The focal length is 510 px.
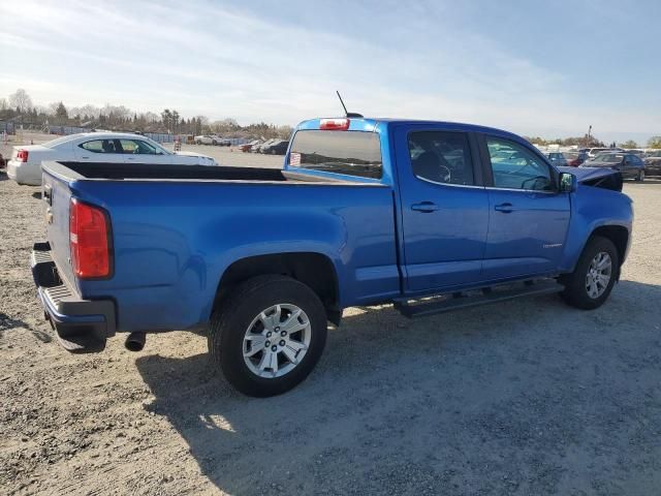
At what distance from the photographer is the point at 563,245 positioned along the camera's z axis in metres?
5.33

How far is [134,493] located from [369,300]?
6.97 ft

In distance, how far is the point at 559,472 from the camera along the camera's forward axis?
2.89 meters

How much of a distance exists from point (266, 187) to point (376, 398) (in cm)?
168

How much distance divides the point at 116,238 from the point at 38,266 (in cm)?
108

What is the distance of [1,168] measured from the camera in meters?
16.8

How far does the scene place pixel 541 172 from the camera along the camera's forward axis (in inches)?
203

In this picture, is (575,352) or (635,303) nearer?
(575,352)

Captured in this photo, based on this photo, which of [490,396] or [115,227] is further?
[490,396]

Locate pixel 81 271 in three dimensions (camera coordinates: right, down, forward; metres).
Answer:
(-1.39, 0.13, 2.83)

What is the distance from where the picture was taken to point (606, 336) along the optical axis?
5.04m

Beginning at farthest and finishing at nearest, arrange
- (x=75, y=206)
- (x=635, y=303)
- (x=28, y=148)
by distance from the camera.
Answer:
(x=28, y=148) → (x=635, y=303) → (x=75, y=206)

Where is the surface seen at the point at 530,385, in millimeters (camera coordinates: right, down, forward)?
(1542, 1064, 3916)

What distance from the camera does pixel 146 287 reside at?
2.99 m

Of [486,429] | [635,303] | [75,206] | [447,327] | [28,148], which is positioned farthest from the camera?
[28,148]

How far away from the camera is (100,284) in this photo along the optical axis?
2879 millimetres

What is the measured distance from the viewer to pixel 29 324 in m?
4.49

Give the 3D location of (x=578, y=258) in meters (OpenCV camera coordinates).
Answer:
(2.73, 0.12, 5.57)

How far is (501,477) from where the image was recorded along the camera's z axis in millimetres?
2820

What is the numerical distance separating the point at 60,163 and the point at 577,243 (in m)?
5.07

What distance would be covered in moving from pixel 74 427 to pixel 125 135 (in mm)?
10363

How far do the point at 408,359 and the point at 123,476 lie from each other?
7.90 feet

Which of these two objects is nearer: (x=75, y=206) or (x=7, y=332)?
(x=75, y=206)
